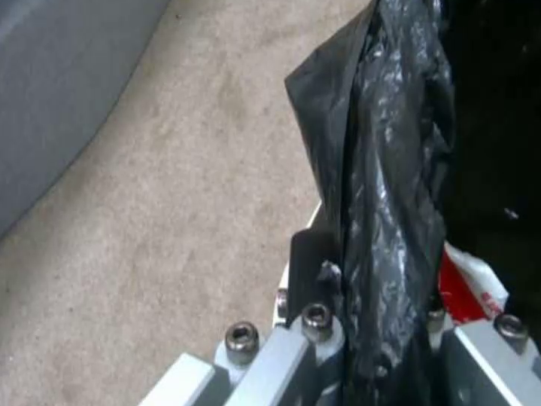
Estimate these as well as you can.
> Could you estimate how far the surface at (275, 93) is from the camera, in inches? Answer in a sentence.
The camera is separated from the surface at (275, 93) by 23.7 in.
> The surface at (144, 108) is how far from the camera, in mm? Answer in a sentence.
The surface at (144, 108) appears at a camera distance of 631 mm.
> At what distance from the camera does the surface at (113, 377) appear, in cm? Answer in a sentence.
The surface at (113, 377) sits 42.1 cm from the camera.
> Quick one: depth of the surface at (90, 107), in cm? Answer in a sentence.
Looking through the camera, the surface at (90, 107) is about 59.2 cm away.
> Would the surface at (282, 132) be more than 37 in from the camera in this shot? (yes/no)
No
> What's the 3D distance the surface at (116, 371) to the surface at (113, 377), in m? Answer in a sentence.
The 3D distance between the surface at (116, 371) and the surface at (113, 377) comes to 0.005 m.
